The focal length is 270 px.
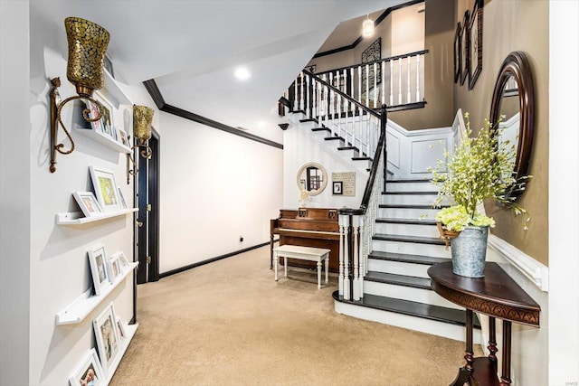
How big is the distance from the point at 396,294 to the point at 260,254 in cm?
320

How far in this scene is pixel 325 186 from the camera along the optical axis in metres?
4.65

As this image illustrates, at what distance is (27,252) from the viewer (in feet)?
3.63

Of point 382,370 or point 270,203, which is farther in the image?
point 270,203

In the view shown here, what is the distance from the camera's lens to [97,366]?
1.64 m

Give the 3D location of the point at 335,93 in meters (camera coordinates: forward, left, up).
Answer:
(4.82, -0.81, 1.77)

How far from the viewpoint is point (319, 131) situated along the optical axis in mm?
4688

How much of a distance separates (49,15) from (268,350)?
7.96 ft

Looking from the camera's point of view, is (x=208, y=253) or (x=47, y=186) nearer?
(x=47, y=186)

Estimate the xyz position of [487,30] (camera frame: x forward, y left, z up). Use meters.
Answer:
(2.14, -1.56, 1.28)

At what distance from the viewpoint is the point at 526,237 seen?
1.28 meters

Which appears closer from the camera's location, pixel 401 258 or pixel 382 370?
pixel 382 370

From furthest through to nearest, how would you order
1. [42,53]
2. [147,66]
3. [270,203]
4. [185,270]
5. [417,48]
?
[270,203]
[417,48]
[185,270]
[147,66]
[42,53]

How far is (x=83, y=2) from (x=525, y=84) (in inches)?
88.3

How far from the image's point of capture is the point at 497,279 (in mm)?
1316

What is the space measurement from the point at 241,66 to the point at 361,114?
2.31m

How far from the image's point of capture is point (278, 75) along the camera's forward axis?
3049mm

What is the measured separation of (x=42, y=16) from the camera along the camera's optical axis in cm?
124

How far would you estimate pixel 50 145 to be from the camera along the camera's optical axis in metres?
1.29

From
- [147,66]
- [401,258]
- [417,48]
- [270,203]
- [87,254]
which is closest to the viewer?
[87,254]

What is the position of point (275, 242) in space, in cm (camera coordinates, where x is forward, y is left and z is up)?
(634, 33, -116)

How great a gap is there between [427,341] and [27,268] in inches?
104

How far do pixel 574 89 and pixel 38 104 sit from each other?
2.10m
